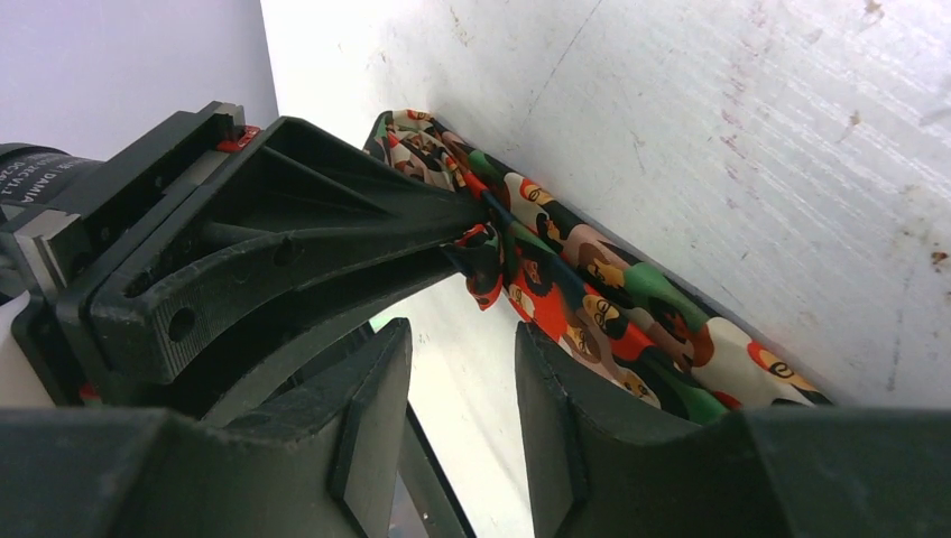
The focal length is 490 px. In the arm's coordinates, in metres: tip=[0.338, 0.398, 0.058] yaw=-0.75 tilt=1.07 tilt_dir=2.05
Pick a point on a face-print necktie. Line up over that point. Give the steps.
Face-print necktie: pixel (605, 294)
Going straight down, the gripper lands at: (546, 296)
Offset right in the image ≈ 0.021 m
Offset up in the image ≈ 0.013 m
Image right, in the arm's axes = (cos(yaw), sin(yaw)) = (cos(-0.75), sin(-0.75)) = (0.732, -0.682)
Image up, in the arm's axes = (-sin(yaw), cos(yaw)) = (0.682, 0.732)
Move = offset right × image right + offset up × image up = 0.021 × (0.732, -0.682) + 0.013 × (0.682, 0.732) = (0.024, -0.005) m
Target = tip + move = (0.338, 0.398) + (0.024, -0.005) = (0.362, 0.393) m
Distance to move = √(0.024² + (-0.005)²) = 0.025 m
Lined up before the move (within 0.02 m)? 0.025 ≥ 0.02, so no
